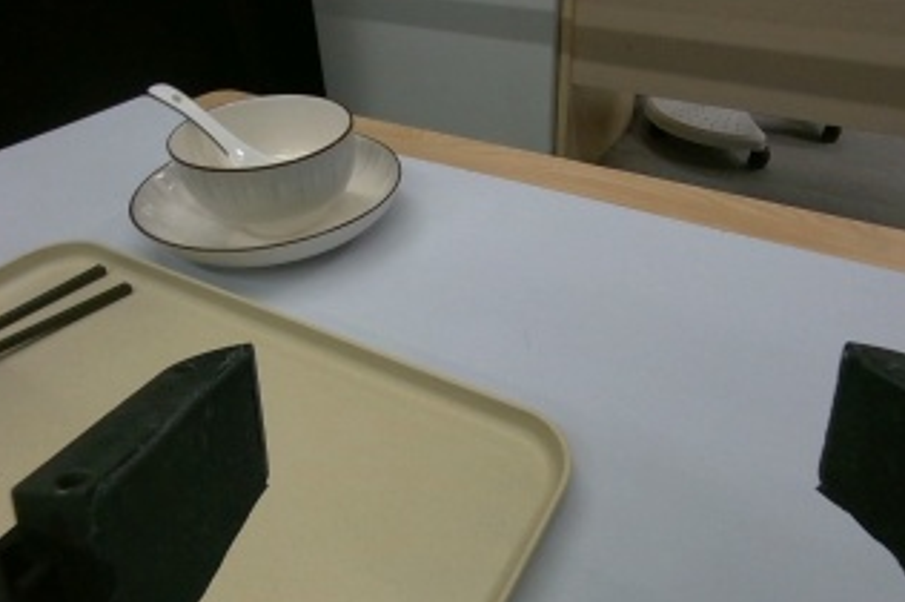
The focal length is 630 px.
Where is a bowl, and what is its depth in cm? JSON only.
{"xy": [270, 196], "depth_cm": 36.3}
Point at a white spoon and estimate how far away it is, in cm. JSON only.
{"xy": [207, 121], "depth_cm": 40.4}
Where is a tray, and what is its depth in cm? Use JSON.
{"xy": [362, 586], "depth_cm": 23.0}
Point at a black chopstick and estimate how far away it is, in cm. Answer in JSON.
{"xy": [38, 331], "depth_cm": 34.6}
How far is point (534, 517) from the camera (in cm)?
24.9
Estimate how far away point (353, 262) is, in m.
0.399
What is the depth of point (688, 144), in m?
1.857
